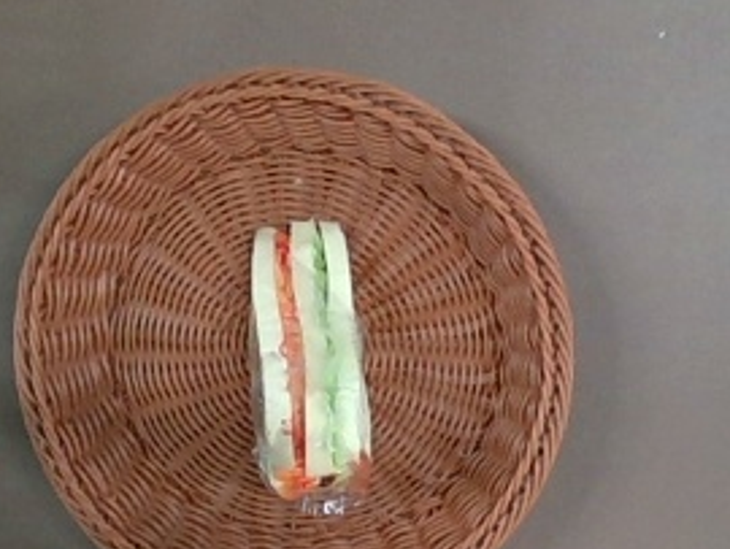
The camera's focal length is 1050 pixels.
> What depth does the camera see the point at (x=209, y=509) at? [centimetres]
59.4
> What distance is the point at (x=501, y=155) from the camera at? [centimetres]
58.1
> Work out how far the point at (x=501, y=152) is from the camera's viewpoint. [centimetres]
58.1
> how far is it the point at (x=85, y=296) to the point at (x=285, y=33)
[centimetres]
17.9
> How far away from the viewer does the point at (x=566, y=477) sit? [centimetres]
58.5
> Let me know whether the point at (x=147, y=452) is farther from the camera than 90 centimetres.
No
